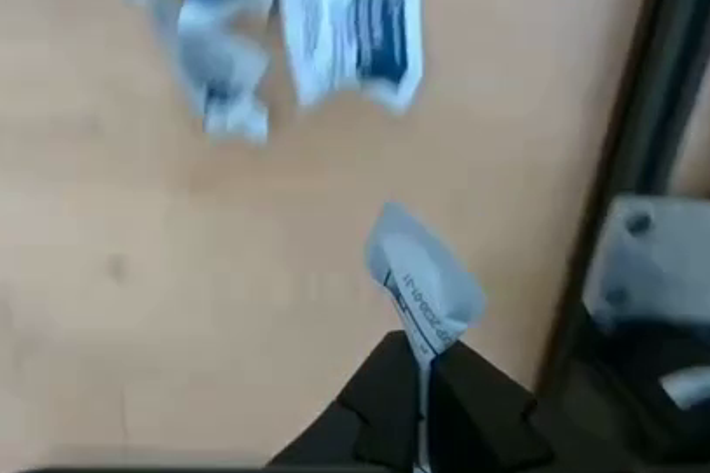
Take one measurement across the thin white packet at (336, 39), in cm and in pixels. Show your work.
Physical size ≈ 4.7 cm
Edge pixels: (286, 39), (421, 39)
Size in the image = 421 - 286 = 135 px
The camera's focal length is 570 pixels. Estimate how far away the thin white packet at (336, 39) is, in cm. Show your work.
Depth = focal length · physical size / size in the image = 570 · 4.7 / 135 = 19.8 cm
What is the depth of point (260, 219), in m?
0.225
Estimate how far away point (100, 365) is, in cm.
24.8
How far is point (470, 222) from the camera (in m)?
0.233
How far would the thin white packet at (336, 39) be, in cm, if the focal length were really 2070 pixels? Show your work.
Depth = focal length · physical size / size in the image = 2070 · 4.7 / 135 = 72.1 cm
